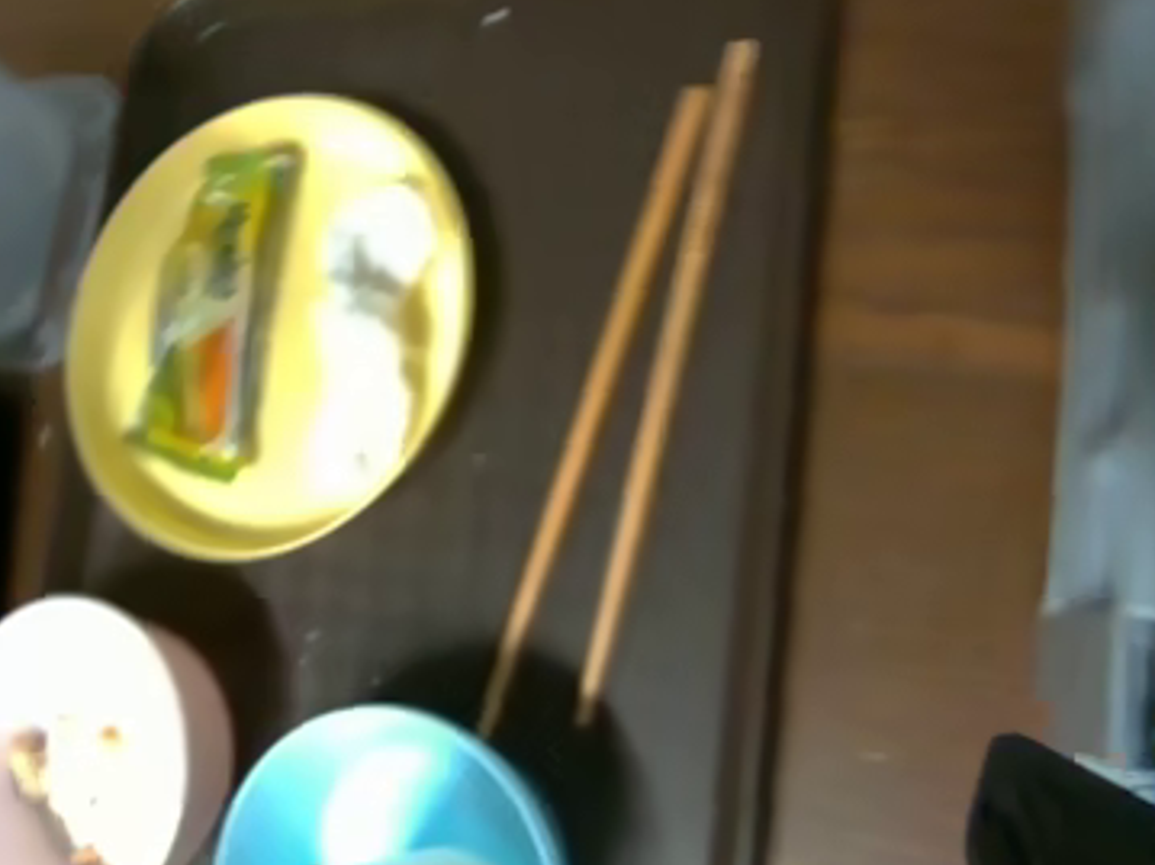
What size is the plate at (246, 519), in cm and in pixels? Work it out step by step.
Real size ≈ 18.6 cm
Edge pixels: (160, 545), (377, 111)
Apparent size = √((377 - 160)² + (545 - 111)²) = 485 px
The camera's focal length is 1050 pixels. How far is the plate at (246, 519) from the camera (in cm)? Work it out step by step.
Distance from the camera = focal length · real size / apparent size = 1050 · 18.6 / 485 = 40.3 cm
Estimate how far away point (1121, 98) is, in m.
0.243
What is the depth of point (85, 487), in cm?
45.0
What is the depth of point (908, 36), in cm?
33.9
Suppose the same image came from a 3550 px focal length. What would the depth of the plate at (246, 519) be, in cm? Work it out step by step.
Distance from the camera = focal length · real size / apparent size = 3550 · 18.6 / 485 = 136.1 cm
